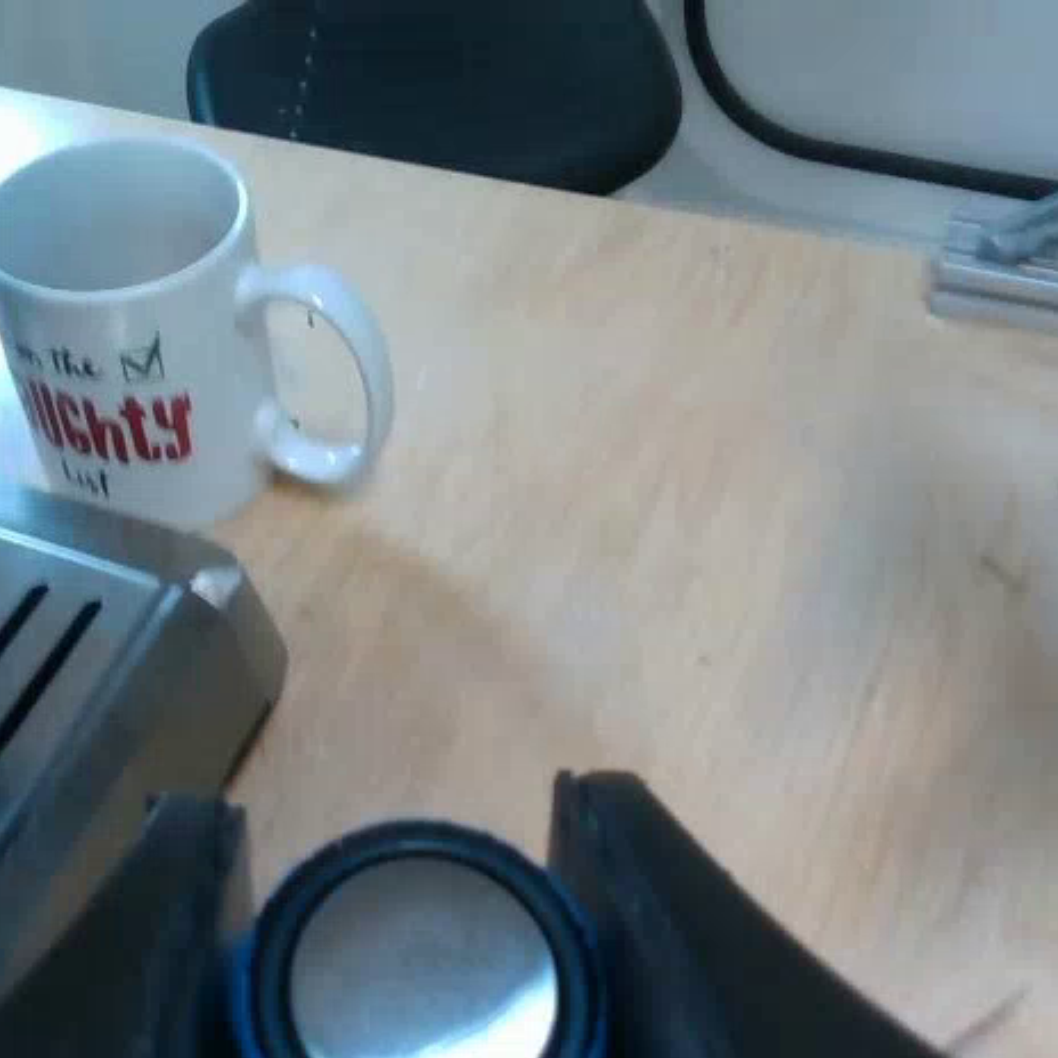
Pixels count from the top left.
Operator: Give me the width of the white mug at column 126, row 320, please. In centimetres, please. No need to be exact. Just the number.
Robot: 10
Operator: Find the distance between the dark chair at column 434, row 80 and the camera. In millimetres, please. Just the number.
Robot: 938
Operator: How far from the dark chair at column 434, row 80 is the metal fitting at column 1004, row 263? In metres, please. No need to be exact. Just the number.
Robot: 0.53
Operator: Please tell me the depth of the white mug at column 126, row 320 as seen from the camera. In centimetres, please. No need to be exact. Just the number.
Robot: 38
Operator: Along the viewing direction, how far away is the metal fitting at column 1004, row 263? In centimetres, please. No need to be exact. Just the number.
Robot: 49
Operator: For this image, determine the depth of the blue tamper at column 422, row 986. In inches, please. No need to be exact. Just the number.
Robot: 4
